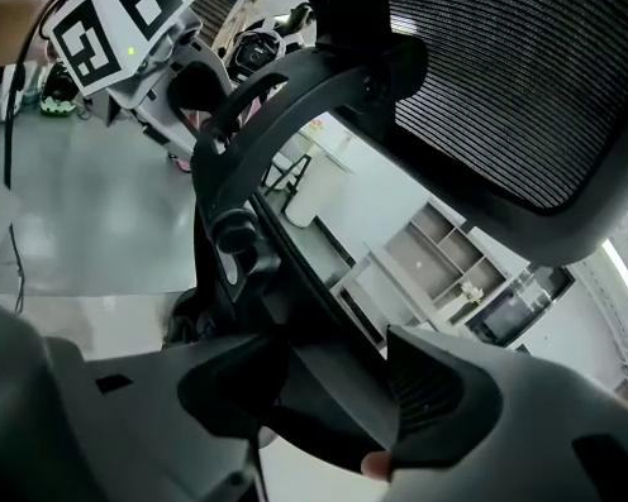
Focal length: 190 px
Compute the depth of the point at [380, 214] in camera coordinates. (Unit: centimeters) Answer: Approximately 164.0 centimeters
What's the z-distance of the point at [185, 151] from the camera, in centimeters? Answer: Approximately 15.3 centimeters
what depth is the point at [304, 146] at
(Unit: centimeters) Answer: Approximately 187.9 centimeters
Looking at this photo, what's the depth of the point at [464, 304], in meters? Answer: Approximately 1.117 meters
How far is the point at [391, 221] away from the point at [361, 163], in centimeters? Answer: Approximately 64.5 centimeters
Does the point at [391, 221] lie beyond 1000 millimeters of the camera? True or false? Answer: True
